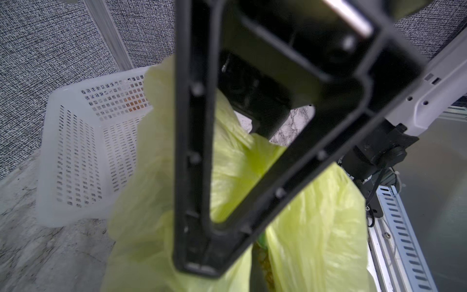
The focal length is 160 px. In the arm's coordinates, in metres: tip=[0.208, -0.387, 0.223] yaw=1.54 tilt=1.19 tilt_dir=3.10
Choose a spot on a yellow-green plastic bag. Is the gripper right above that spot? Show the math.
Yellow-green plastic bag: at (317, 233)
Where the gripper would land: (234, 278)
Error right in the picture ~ 0.033 m
Error up in the picture ~ -0.004 m
Picture right, in the arm's axes = (cos(yaw), sin(yaw)) = (cos(1.54), sin(1.54)) = (0.031, 1.000)
Picture up, in the arm's axes = (-sin(yaw), cos(yaw)) = (-1.000, 0.031)
Move = error right * picture right + error up * picture up = 0.033 * (0.031, 1.000) + (-0.004) * (-1.000, 0.031) = (0.005, 0.033) m
Target = tip + move = (0.208, -0.387) + (0.005, 0.033) = (0.213, -0.354) m
Distance to move = sqrt(0.005**2 + 0.033**2) = 0.033 m
Lined up (within 0.02 m)? 0.033 >= 0.02, so no
